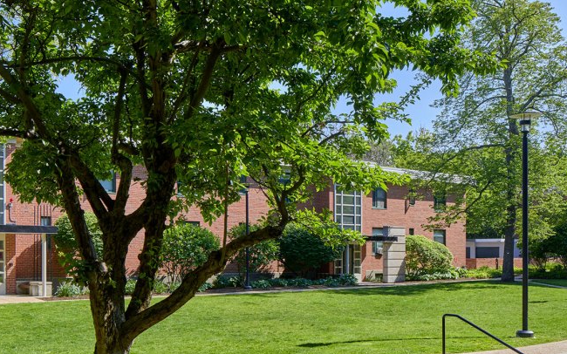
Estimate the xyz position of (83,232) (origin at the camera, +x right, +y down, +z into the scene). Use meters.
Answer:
(-1.97, 0.55, 7.26)

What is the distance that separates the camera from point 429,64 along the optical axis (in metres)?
7.89

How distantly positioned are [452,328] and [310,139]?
12.4 m

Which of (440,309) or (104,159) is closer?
(104,159)

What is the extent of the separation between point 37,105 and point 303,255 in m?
29.5

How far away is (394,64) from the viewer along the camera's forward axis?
717cm

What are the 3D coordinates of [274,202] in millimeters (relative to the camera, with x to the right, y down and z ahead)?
(-106, 282, 8281)

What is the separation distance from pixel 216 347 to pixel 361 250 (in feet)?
86.9

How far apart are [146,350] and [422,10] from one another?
32.0 ft

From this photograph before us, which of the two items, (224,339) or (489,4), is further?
(489,4)

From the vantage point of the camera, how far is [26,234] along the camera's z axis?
3009 centimetres

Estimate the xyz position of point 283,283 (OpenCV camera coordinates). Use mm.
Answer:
(-46, 4884, 34471)

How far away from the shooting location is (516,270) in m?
46.3

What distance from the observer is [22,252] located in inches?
1180

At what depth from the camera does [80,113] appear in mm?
8431

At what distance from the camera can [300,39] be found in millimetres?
6429

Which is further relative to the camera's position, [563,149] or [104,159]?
[563,149]

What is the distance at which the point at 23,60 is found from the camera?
6.84m

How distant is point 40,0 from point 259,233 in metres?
3.22

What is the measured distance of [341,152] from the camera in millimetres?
8301

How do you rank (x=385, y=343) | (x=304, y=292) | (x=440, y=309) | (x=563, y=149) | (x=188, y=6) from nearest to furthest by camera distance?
(x=188, y=6), (x=385, y=343), (x=440, y=309), (x=304, y=292), (x=563, y=149)

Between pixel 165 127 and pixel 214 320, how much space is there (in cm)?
1474

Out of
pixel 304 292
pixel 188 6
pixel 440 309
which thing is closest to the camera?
pixel 188 6
